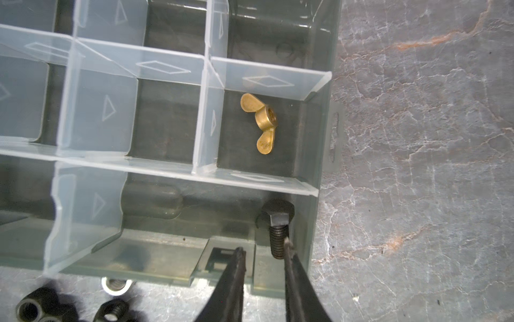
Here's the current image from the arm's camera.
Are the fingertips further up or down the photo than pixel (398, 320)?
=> up
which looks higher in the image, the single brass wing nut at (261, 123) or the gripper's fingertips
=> the single brass wing nut at (261, 123)
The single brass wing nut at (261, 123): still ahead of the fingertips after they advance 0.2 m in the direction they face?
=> no
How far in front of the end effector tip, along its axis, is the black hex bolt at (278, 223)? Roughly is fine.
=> roughly 4 cm
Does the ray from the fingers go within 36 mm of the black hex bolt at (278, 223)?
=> yes
